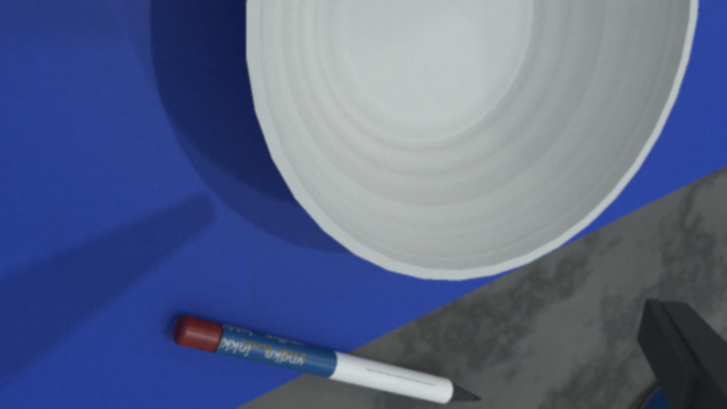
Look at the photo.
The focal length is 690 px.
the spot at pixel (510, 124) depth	22 cm
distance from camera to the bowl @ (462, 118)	22 cm
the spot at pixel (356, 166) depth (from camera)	20 cm
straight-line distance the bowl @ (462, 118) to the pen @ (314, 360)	9 cm
